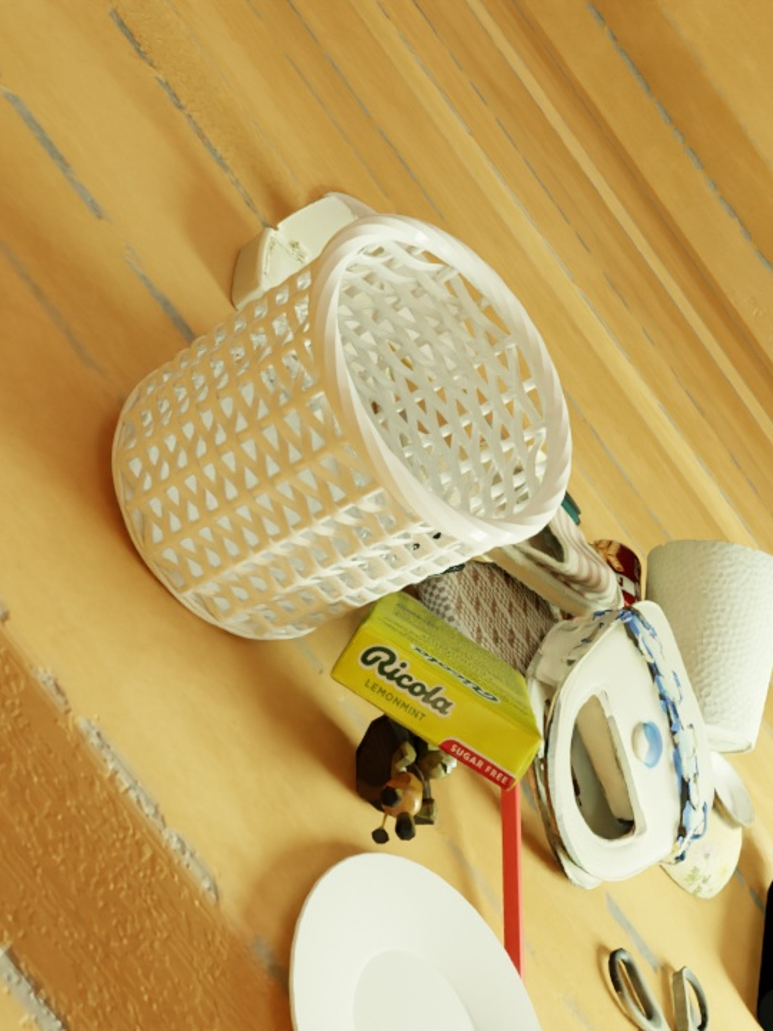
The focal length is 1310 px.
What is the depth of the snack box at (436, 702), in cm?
80.7
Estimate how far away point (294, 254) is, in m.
1.013
